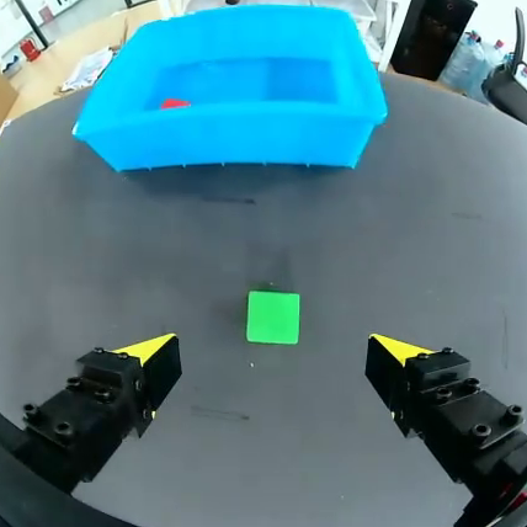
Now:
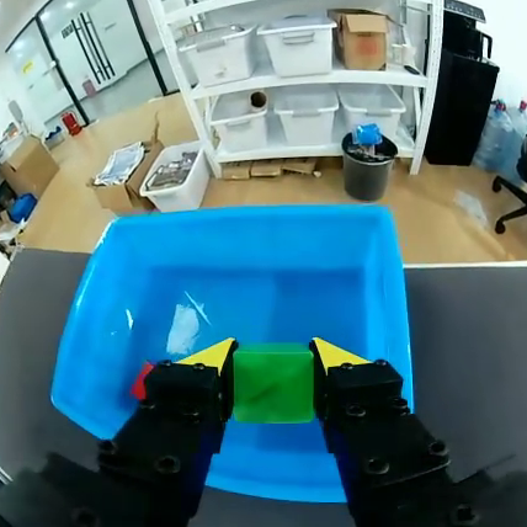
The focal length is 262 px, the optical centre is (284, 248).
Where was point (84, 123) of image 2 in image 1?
[43, 47]
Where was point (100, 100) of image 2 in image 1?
[58, 23]
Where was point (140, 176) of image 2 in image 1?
hidden
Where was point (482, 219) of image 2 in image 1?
hidden
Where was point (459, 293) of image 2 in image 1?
[404, 89]
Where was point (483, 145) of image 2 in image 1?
[451, 66]
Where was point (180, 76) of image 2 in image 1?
out of view
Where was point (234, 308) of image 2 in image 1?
[232, 80]
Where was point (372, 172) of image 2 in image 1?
hidden
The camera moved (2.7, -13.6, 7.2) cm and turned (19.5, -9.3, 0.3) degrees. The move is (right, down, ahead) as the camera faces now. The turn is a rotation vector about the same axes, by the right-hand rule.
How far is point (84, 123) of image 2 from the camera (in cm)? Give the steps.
Match in image 1: (43, 47)
Lens distortion: too large to triangulate
Depth ~ 264.7 cm
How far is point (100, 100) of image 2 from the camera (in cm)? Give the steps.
Match in image 1: (58, 23)
Lens distortion: too large to triangulate
Depth ~ 245.6 cm
